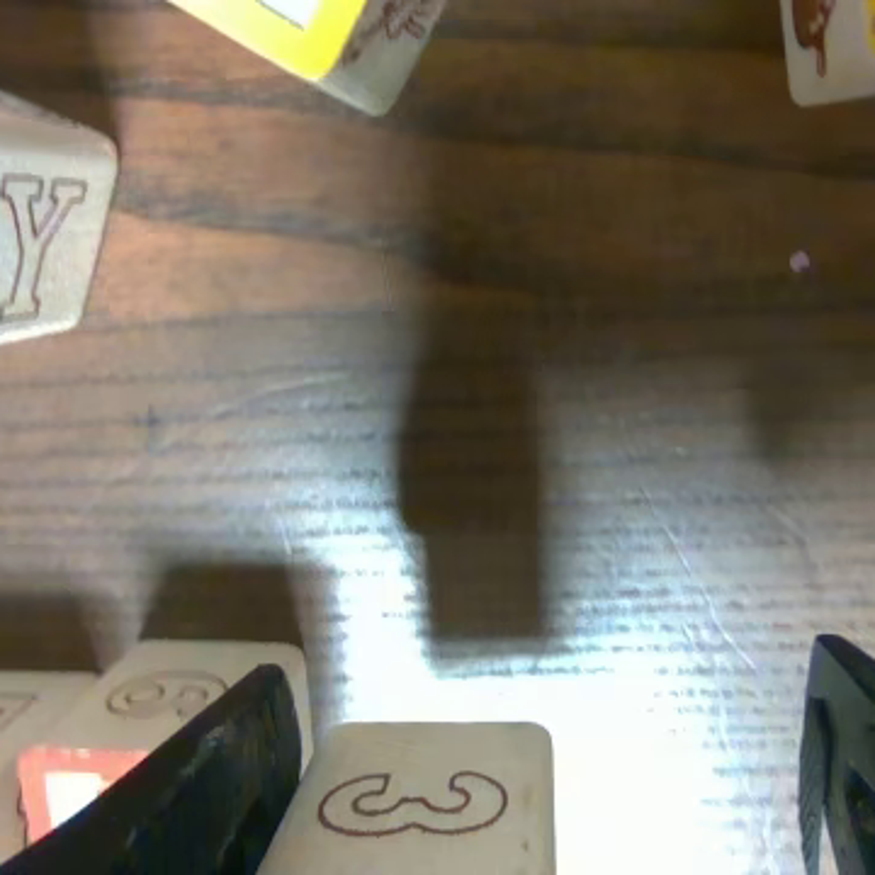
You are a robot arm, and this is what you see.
**If the wooden cube at [868, 47] were pulled directly toward the yellow-faced cube at [346, 44], would it move to the right or left in the image?
[A] right [B] left**
B

**Which way, left or right in the camera view, would the yellow-faced cube at [346, 44] need to slide to close the horizontal gap with the wooden cube at [868, 47]?
[A] right [B] left**
A

